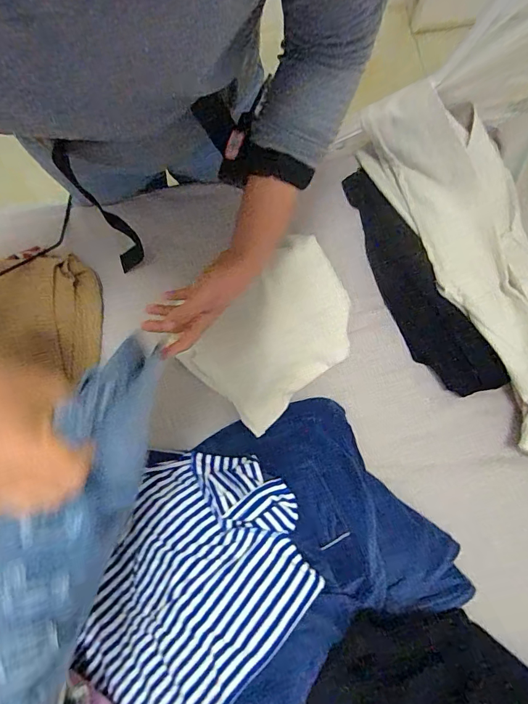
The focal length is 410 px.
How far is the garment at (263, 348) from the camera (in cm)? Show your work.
Edge pixels: (327, 256), (204, 384)
True size: about 25.6 cm
Size in the image = sqrt((327 - 204)^2 + (384 - 256)^2) = 178 px
Distance = focal length * true size / size in the image = 410 * 25.6 / 178 = 59.0 cm
